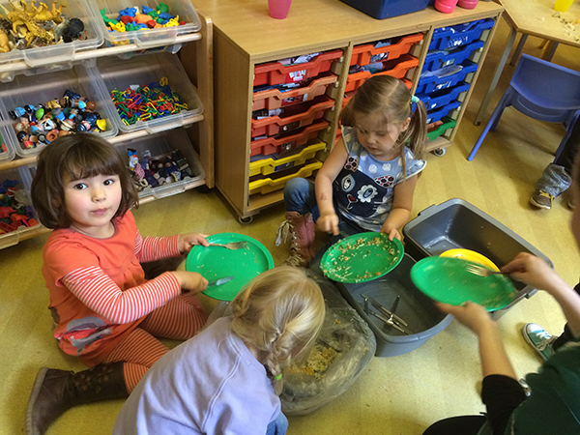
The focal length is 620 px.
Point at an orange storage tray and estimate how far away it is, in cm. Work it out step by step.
Pixel: (294, 70)
Edges: (254, 78), (341, 55)
Size in the image = sqrt((341 - 254)^2 + (78 - 55)^2) = 90 px
Real size ≈ 27.7 cm
Depth = focal length * real size / size in the image = 620 * 27.7 / 90 = 190.8 cm
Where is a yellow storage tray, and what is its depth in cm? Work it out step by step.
Pixel: (285, 160)
Edges: (249, 172), (325, 147)
Size in the image = sqrt((325 - 249)^2 + (172 - 147)^2) = 80 px
Real size ≈ 27.2 cm
Depth = focal length * real size / size in the image = 620 * 27.2 / 80 = 210.8 cm
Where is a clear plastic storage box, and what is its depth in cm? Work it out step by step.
Pixel: (145, 77)
Edges: (97, 62), (202, 110)
Size in the image = sqrt((202 - 97)^2 + (110 - 62)^2) = 115 px
Real size ≈ 39.7 cm
Depth = focal length * real size / size in the image = 620 * 39.7 / 115 = 214.0 cm
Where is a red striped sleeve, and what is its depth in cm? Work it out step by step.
Pixel: (118, 298)
Edges: (66, 286), (178, 294)
Size in the image = sqrt((178 - 66)^2 + (294 - 286)^2) = 112 px
Real size ≈ 27.9 cm
Depth = focal length * real size / size in the image = 620 * 27.9 / 112 = 154.4 cm
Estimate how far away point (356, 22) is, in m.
2.013
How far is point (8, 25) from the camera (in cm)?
172.6
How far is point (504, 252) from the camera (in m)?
2.065
